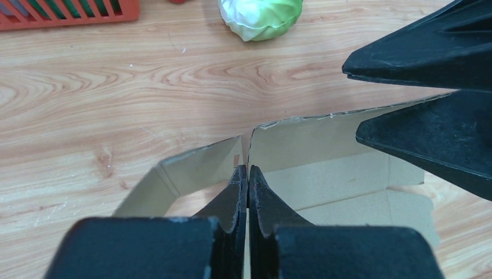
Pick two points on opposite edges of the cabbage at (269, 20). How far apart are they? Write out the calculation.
Physical size ≈ 8.4 cm
Opposite edges: (224, 20), (296, 20)
Size in the image = 296 - 224 = 72 px
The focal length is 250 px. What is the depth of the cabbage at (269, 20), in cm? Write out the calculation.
Depth = focal length × physical size / size in the image = 250 × 8.4 / 72 = 29.2 cm
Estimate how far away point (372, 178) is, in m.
0.30
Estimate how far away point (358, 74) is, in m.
0.11
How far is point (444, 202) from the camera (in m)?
0.32
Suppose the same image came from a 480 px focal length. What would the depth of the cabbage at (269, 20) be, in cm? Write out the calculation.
Depth = focal length × physical size / size in the image = 480 × 8.4 / 72 = 56.0 cm
